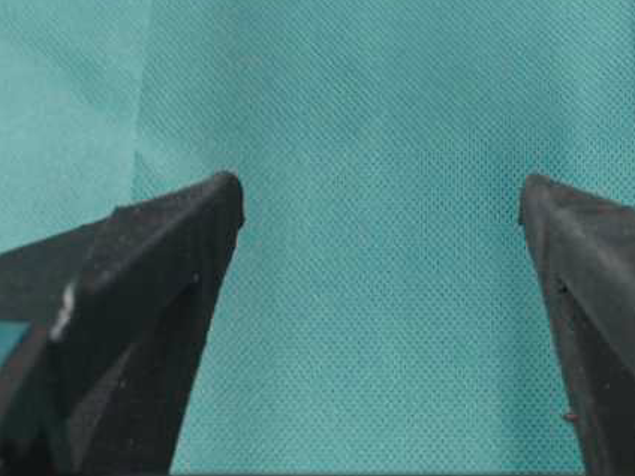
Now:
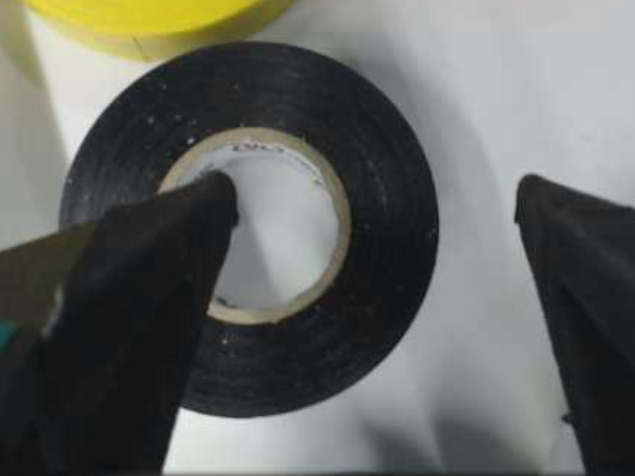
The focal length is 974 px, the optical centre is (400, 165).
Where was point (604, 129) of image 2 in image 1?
out of view
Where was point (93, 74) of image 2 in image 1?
out of view
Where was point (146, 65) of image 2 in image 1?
out of view
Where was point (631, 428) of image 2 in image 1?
on the gripper
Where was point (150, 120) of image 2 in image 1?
out of view
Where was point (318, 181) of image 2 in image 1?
out of view
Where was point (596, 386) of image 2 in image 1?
on the gripper
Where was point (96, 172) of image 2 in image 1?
out of view
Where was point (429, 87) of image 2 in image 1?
out of view
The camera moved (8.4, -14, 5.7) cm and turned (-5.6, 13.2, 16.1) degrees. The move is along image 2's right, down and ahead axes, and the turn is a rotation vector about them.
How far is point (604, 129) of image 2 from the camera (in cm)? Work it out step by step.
In image 1: out of view, so can't triangulate
Depth by eye ≈ 21.3 cm
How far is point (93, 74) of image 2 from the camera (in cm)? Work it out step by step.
In image 1: out of view, so can't triangulate
Depth by eye ≈ 20.4 cm
